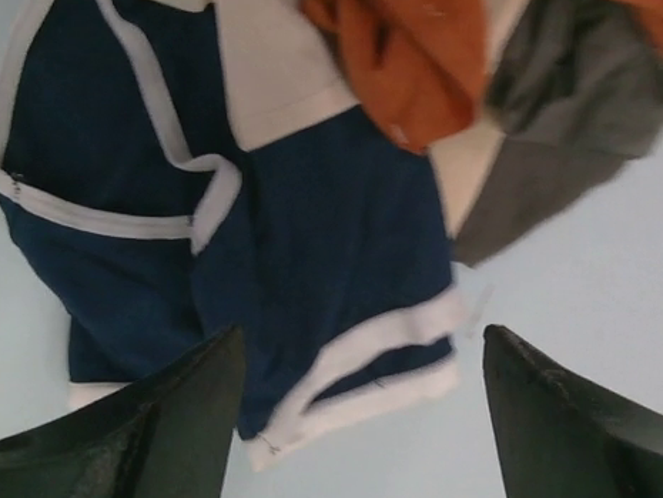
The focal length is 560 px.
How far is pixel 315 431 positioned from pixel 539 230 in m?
0.135

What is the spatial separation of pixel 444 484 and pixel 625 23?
21.1 cm

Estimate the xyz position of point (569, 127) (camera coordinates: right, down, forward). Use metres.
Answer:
(0.093, -0.047, 0.212)

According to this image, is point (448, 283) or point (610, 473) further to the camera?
point (448, 283)

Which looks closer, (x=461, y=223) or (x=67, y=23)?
(x=67, y=23)

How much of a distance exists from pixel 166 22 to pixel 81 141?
5.4cm

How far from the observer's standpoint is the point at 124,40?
200mm

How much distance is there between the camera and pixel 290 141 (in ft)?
0.648

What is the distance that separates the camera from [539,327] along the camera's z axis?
0.837 ft

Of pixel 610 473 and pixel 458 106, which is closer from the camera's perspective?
pixel 610 473

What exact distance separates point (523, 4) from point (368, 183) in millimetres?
79

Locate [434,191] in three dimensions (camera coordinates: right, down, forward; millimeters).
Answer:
(40, -22, 216)

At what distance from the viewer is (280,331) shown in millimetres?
220

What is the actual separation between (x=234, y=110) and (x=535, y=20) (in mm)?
104

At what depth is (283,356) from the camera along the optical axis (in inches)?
8.57

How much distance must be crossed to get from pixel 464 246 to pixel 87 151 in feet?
0.501

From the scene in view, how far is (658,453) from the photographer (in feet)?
0.204

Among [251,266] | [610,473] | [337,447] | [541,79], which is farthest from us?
[337,447]

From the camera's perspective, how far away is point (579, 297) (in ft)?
0.837

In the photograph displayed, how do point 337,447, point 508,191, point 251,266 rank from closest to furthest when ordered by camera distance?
point 251,266, point 508,191, point 337,447

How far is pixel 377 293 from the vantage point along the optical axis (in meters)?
0.228

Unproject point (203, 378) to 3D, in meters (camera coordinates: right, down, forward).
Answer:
(-0.026, 0.026, 0.113)

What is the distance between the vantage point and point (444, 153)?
0.221m
